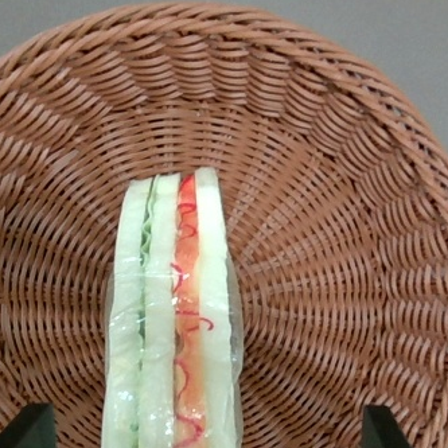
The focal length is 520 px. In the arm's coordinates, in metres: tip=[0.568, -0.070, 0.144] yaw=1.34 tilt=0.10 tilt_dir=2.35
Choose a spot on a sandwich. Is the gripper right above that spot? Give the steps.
Sandwich: at (171, 355)
Spot straight below the gripper: (213, 375)
Error right in the image ≈ -0.017 m
Error up in the image ≈ 0.007 m
Image right, in the arm's axes = (cos(yaw), sin(yaw)) = (cos(1.34), sin(1.34)) = (0.229, 0.973)
Image up, in the arm's axes = (-sin(yaw), cos(yaw)) = (-0.973, 0.229)
Move = error right · image right + error up · image up = -0.017 · (0.229, 0.973) + 0.007 · (-0.973, 0.229) = (-0.011, -0.015) m
Target = tip + move = (0.568, -0.070) + (-0.011, -0.015) = (0.557, -0.085) m
Distance to move = √((-0.011)² + (-0.015)²) = 0.019 m
Lined up (within 0.02 m)? 0.019 < 0.02, so yes
